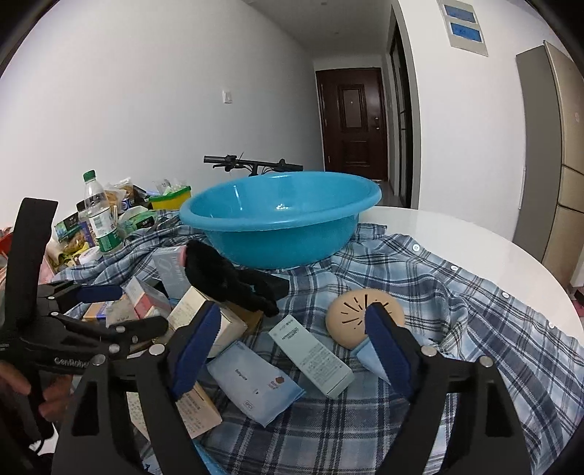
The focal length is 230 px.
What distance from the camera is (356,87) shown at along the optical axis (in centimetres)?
315.9

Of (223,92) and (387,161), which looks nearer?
(223,92)

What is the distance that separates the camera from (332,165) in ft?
13.278

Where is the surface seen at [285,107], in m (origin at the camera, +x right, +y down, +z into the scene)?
(-0.058, -1.521, 2.174)

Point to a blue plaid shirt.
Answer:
(456,292)

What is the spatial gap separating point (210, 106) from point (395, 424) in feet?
4.948

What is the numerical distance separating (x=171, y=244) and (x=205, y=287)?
280mm

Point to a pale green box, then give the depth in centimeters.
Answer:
(310,354), 15.8 centimeters

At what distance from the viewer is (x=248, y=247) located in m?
0.282

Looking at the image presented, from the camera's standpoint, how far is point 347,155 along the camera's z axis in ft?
12.667

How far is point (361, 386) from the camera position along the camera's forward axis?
15.1cm

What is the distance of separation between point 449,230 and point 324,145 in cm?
399.3

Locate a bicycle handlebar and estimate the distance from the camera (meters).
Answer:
[251, 163], 0.990 meters

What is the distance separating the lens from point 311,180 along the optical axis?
1.638 feet

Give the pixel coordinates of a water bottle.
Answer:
[100, 215]

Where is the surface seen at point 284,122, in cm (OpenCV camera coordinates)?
(-6.5, -132.8, 221.0)

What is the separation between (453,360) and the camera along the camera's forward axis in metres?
0.061

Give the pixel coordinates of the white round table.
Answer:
[475, 241]

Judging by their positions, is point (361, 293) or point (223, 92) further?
point (223, 92)

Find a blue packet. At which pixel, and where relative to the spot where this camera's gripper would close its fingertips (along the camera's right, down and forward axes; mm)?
(251,383), offset (-30, 65, 11)

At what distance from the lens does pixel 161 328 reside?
0.144m

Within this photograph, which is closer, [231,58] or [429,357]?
[429,357]

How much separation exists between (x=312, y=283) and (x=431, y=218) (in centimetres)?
36.5
